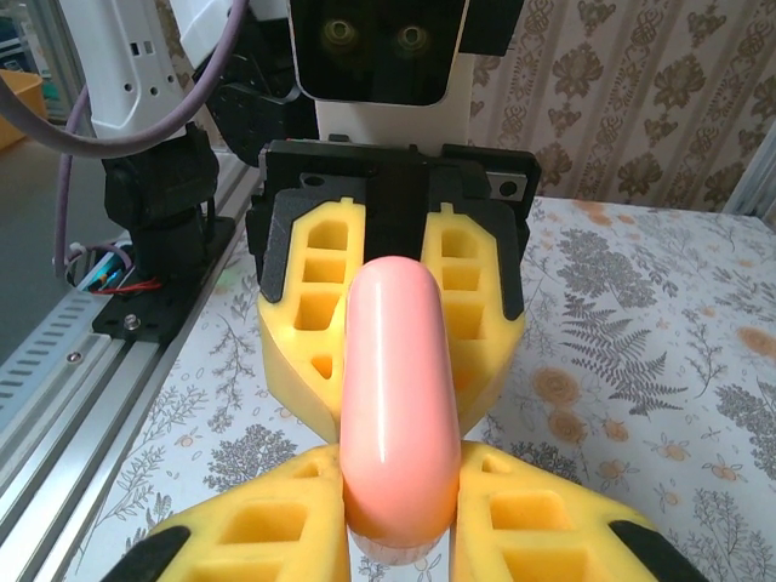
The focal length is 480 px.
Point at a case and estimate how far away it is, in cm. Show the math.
Pixel: (398, 364)
Opposite edges: (400, 257), (400, 547)
Apparent size = 547 - 257 = 290 px
Real size ≈ 5.3 cm
Depth = focal length · real size / apparent size = 480 · 5.3 / 290 = 8.8 cm
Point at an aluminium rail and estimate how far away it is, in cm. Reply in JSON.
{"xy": [85, 364], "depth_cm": 38.1}
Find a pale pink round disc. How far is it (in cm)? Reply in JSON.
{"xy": [394, 555], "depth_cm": 8.2}
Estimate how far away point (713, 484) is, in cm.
34.0
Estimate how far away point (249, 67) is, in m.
0.238
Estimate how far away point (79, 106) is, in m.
0.352
